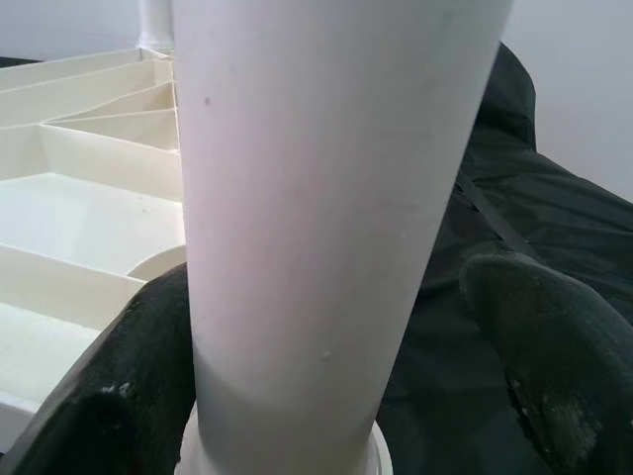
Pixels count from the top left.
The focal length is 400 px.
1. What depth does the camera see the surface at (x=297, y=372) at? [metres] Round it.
0.06
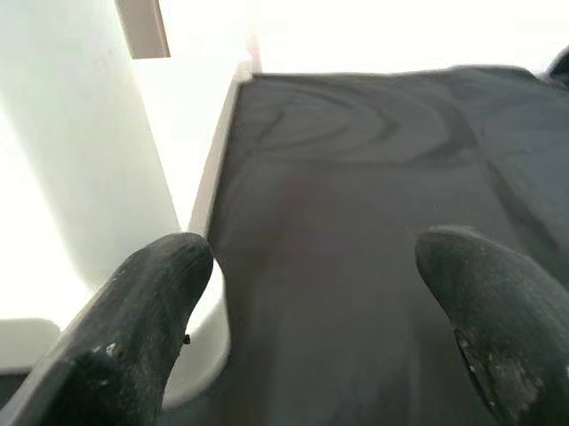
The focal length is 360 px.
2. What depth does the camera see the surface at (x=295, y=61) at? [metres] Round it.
0.57
